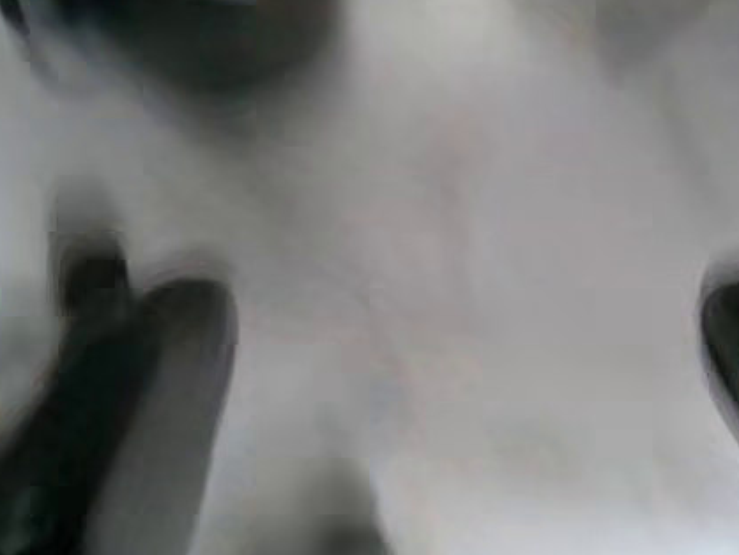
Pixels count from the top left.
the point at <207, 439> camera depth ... 4.0 in
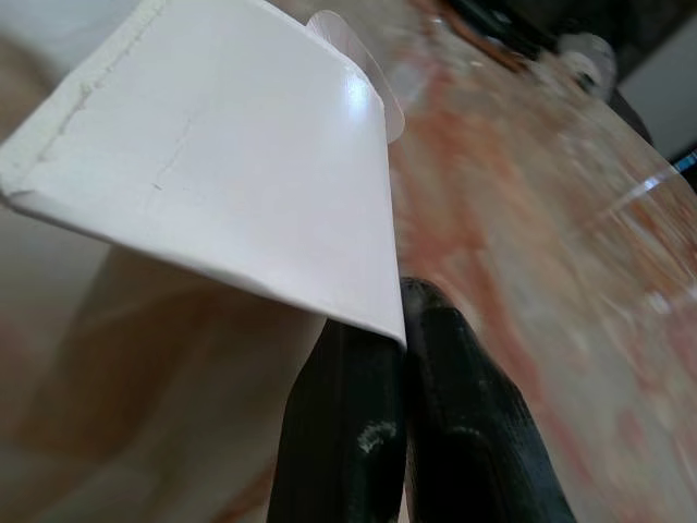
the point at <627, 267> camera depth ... 13.7 in
